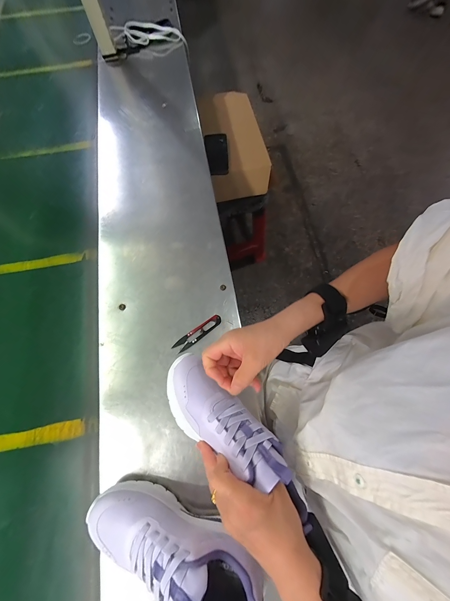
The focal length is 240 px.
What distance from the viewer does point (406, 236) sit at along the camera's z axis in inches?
9.26

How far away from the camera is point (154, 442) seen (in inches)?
15.01

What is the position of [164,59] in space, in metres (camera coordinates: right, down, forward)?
(-0.178, -0.704, 0.689)

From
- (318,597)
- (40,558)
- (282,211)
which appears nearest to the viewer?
(318,597)

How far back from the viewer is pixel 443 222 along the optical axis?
8.72 inches

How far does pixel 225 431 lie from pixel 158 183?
0.53 meters

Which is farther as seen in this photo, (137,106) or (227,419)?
(137,106)

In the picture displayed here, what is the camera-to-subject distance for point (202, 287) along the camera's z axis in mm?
465

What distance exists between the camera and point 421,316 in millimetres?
267

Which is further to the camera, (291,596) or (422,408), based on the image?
(291,596)

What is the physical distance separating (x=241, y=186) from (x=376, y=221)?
3.035ft

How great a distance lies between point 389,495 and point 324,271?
113.7cm

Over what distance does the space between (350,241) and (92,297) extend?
126.0 centimetres

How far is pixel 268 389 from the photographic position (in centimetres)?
45.1

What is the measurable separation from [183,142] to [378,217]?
114.7cm

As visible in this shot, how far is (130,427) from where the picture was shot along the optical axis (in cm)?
38.9

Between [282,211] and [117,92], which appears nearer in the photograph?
[117,92]

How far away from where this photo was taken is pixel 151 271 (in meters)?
0.48

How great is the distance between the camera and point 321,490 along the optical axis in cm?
26.4

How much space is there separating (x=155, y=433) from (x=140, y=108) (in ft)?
2.52

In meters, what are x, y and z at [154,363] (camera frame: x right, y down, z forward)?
(-0.127, 0.113, 0.425)

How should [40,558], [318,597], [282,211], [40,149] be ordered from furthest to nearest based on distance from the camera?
[282,211] → [40,149] → [40,558] → [318,597]

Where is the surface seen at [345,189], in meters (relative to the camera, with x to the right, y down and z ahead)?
(0.684, -0.627, 1.338)
